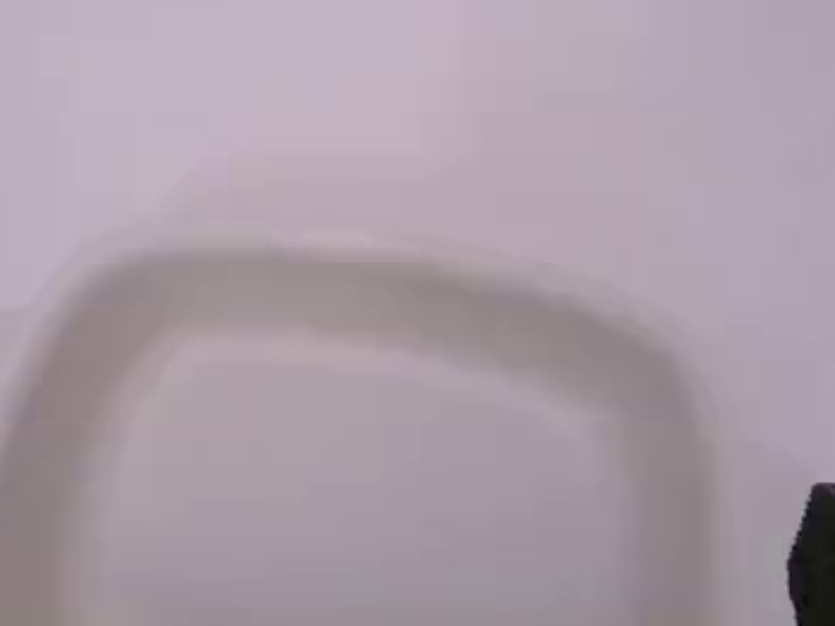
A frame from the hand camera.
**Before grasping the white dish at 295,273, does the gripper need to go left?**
Yes

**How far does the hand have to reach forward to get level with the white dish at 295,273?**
Estimated 0.170m.

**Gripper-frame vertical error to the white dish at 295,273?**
It's 0.068m down in the gripper's frame.

